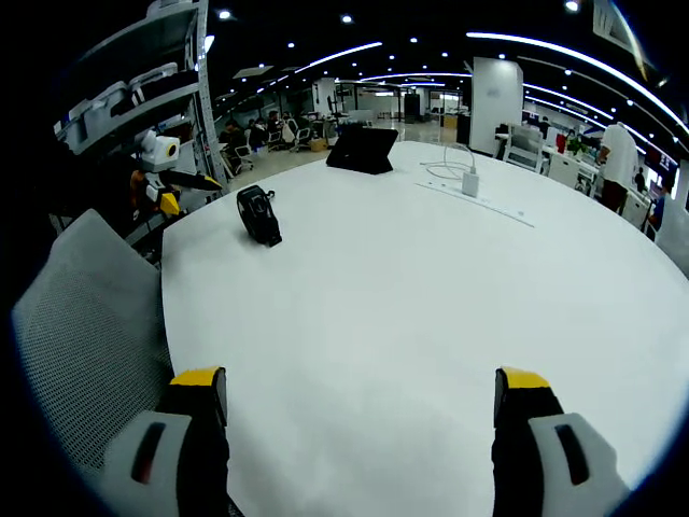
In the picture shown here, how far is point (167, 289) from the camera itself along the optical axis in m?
0.291

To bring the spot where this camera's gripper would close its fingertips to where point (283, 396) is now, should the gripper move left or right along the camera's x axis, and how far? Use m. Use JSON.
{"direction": "left", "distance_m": 0.065}

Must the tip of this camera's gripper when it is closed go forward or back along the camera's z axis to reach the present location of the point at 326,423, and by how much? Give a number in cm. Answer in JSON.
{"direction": "forward", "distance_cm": 2.5}

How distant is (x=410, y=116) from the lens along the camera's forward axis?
17.061 feet

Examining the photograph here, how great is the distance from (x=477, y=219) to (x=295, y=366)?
39.1 centimetres

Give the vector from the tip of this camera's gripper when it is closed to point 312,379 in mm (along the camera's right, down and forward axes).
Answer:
(-40, 41, 57)

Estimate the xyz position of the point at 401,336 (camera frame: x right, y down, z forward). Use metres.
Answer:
(0.047, 0.071, 0.213)

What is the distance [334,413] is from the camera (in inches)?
6.21

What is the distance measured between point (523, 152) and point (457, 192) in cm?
257.2

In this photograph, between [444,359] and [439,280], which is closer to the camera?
[444,359]

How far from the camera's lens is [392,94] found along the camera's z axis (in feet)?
17.070

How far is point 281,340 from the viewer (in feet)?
0.710

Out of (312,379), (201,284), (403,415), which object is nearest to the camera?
(403,415)

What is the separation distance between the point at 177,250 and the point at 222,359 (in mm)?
336

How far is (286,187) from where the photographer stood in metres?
0.580

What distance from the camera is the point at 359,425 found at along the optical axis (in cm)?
14.8

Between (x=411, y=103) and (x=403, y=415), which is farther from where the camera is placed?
(x=411, y=103)

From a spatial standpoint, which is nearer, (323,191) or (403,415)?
(403,415)

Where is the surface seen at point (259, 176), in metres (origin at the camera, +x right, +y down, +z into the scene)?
(-1.621, -1.537, 3.531)

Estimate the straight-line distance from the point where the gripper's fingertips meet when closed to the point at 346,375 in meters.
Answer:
0.070

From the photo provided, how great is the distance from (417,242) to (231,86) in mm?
7326

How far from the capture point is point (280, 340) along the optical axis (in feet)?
0.711

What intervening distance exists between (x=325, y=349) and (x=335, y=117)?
5708 millimetres

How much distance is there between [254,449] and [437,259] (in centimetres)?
30.6

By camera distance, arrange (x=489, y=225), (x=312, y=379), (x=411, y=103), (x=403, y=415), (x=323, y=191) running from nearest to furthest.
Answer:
(x=403, y=415), (x=312, y=379), (x=489, y=225), (x=323, y=191), (x=411, y=103)

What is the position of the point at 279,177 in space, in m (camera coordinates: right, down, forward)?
(-0.240, -0.284, 0.679)

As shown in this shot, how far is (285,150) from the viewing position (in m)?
4.946
